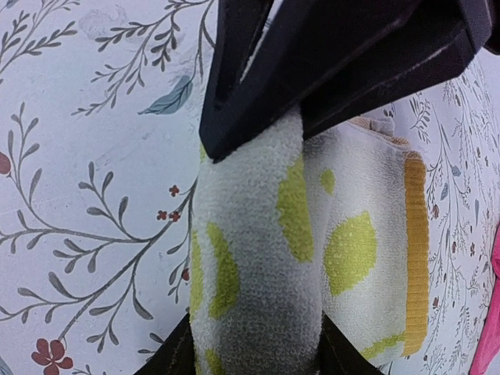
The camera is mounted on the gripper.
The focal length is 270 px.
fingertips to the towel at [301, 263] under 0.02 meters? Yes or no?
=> no
